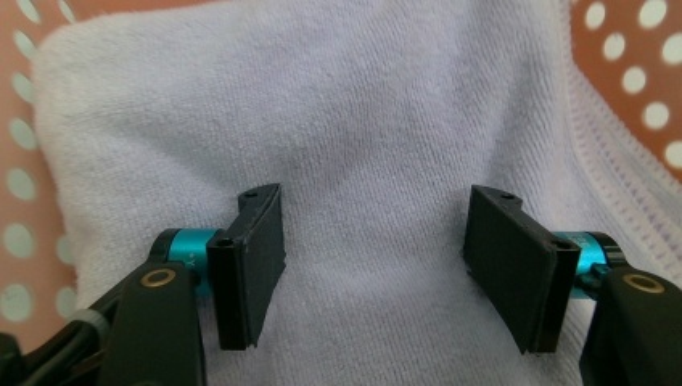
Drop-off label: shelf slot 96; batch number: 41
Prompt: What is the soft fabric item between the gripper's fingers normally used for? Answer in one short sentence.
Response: It is normally used for drying or wiping things.

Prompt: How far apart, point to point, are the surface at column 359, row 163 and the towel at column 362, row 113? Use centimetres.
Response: 1.7 centimeters

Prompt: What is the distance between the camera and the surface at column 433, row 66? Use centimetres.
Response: 12.9 centimeters

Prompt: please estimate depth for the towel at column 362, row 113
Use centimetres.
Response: 12.0 centimeters

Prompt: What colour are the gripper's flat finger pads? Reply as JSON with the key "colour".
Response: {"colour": "black"}

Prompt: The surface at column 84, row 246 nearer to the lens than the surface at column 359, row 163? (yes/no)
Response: Yes

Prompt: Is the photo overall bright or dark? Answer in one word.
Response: Bright

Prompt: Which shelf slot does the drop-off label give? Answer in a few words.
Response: Shelf slot 96

